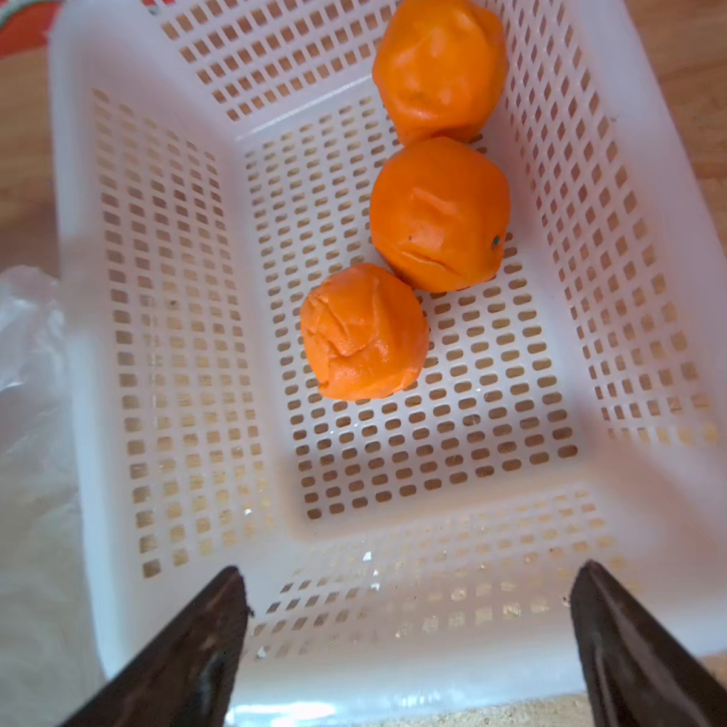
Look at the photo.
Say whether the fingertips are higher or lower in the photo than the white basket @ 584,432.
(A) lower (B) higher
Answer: (A) lower
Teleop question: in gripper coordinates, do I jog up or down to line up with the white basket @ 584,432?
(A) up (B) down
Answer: (B) down
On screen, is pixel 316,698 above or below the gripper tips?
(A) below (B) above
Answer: (A) below
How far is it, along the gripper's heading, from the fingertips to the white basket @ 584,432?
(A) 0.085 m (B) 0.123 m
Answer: (B) 0.123 m
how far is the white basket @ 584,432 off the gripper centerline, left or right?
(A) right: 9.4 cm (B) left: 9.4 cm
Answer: (A) right: 9.4 cm
